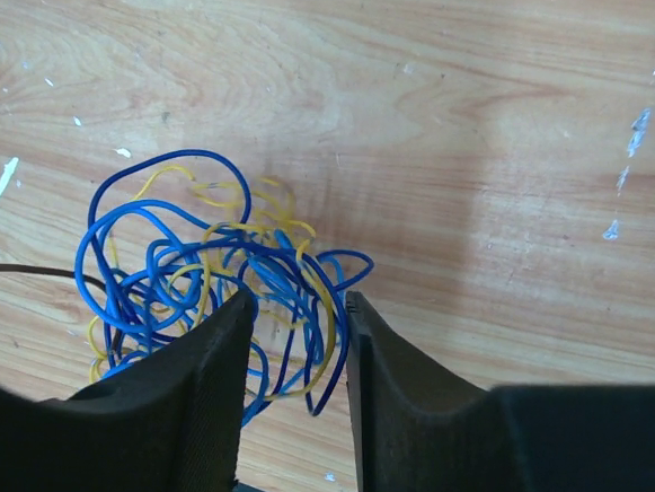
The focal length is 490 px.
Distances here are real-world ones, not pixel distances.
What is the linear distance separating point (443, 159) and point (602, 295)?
0.071 meters

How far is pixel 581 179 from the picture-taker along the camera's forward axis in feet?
0.529

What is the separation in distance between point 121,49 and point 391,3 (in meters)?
0.110

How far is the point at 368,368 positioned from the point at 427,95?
112mm

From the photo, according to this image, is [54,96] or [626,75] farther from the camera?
[54,96]

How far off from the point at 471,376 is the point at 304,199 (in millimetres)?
92

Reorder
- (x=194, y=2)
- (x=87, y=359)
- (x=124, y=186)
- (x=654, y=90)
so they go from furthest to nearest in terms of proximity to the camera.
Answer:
(x=87, y=359) → (x=124, y=186) → (x=194, y=2) → (x=654, y=90)

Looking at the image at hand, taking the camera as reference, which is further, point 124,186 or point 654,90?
point 124,186

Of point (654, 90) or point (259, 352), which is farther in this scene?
point (259, 352)

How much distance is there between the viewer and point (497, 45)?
0.159 meters

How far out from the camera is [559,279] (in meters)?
0.169

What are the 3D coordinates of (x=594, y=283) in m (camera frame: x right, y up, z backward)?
(0.091, -0.013, -0.166)

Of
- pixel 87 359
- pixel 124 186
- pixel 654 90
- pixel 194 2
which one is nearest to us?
pixel 654 90

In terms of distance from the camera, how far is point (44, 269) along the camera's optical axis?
22.6 centimetres

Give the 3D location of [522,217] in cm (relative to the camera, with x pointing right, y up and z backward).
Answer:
(6.7, 1.0, -16.8)

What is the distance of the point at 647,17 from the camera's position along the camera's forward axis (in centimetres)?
14.7

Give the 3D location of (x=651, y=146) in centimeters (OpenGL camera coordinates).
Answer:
(10.3, 3.2, -15.4)

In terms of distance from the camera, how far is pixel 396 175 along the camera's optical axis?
6.94 inches

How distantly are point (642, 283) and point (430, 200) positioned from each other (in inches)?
2.96

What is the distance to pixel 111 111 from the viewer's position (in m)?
0.201

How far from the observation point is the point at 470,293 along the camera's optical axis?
7.00 inches

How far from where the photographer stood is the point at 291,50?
177 mm

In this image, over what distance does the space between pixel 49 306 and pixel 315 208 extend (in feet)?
0.471
